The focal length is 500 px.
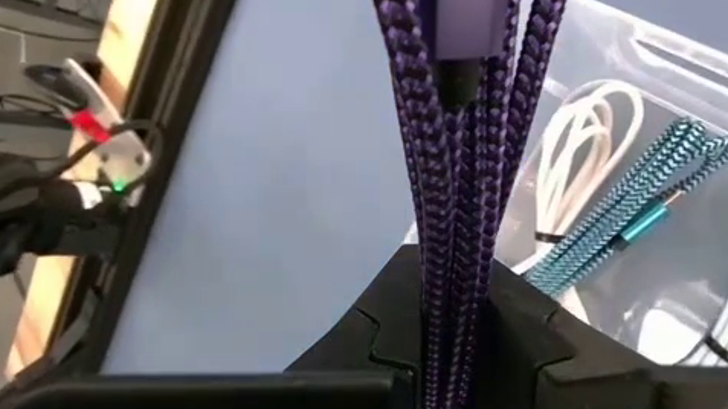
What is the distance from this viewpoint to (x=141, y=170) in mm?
408

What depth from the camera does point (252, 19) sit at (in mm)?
341

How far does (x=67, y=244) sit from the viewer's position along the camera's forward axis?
40.8 centimetres

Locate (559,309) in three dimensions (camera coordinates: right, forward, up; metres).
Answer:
(0.030, 0.074, -0.016)

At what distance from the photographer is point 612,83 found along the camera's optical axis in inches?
7.53

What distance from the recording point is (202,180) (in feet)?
1.254

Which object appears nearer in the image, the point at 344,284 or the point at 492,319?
the point at 492,319

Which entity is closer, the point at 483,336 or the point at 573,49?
the point at 483,336

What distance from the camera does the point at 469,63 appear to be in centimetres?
6.1

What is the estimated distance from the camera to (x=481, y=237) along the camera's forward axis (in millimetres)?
74

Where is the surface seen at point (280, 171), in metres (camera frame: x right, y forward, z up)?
(-0.054, 0.328, 0.022)

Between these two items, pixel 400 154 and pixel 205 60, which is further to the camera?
pixel 205 60

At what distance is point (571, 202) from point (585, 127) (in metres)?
0.031

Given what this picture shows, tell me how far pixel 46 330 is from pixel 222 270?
28.9 centimetres

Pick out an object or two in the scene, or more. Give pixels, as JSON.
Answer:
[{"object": "dark purple braided cable", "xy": [443, 145]}]

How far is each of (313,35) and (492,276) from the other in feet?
0.833

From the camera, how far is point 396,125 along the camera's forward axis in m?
0.266
